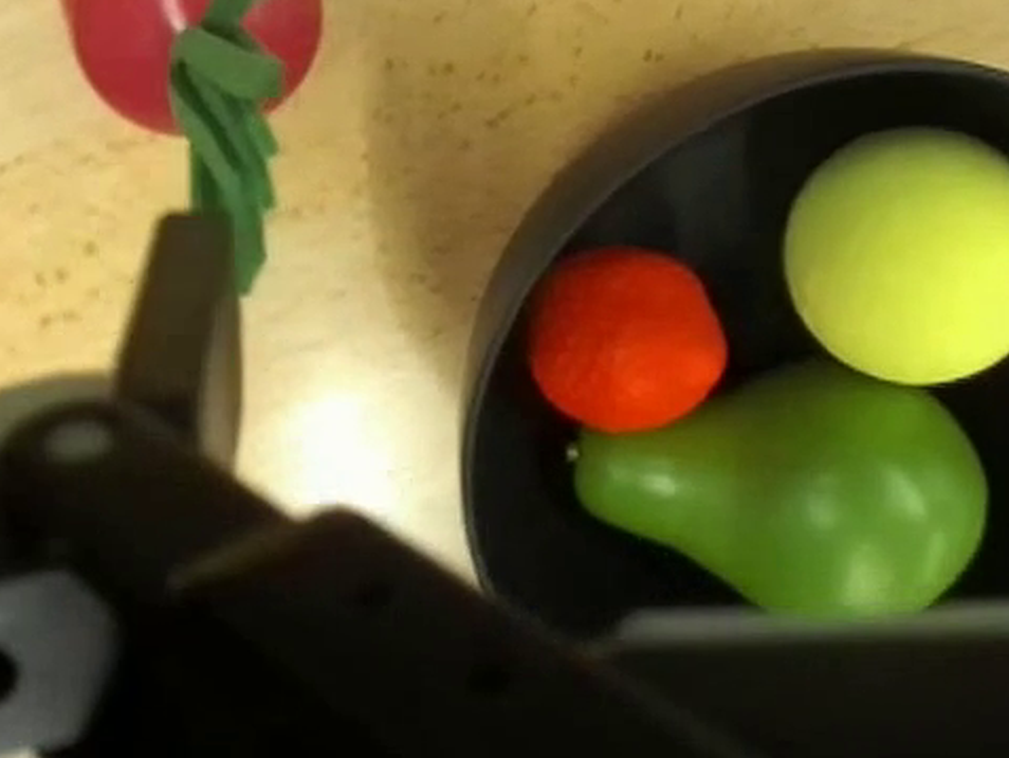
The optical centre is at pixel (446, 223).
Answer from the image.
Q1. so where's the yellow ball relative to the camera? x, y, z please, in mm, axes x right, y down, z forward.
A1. 105, 7, 341

